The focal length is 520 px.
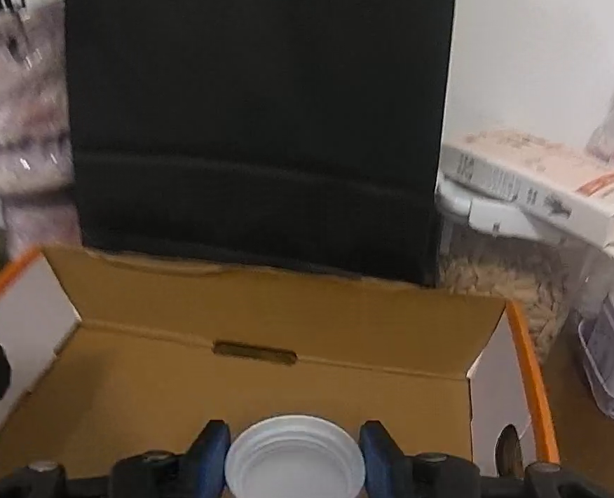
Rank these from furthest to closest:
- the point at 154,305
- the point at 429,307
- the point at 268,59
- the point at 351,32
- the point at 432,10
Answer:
the point at 154,305
the point at 429,307
the point at 268,59
the point at 351,32
the point at 432,10

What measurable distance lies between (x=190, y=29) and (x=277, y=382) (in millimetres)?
231

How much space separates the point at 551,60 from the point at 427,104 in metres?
0.15

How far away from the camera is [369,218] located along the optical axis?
0.32 meters

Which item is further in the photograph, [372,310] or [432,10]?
[372,310]

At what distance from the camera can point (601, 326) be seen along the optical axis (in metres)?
0.33

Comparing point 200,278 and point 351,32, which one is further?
point 200,278

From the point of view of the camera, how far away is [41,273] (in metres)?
0.34

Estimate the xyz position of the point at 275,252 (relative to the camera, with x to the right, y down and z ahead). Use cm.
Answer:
(-2.1, 0.2, 34.5)

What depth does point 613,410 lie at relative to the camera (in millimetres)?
300

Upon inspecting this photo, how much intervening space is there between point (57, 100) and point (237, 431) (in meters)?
0.27

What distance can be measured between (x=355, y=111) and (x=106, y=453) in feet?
0.80

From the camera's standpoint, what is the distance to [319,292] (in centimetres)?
32.3

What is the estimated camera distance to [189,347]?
357 millimetres

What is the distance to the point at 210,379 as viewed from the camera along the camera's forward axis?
33.2 cm

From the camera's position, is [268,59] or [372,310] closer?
[268,59]

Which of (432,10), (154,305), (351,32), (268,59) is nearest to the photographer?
(432,10)

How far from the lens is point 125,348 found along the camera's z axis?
0.35 meters

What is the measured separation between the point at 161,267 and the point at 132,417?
0.10 metres

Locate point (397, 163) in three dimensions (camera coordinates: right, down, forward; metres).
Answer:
(0.051, -0.049, 0.293)

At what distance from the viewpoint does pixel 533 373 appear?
24.4 centimetres

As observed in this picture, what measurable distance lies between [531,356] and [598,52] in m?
0.24

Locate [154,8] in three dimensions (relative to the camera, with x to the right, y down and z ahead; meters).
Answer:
(-0.092, -0.152, 0.290)
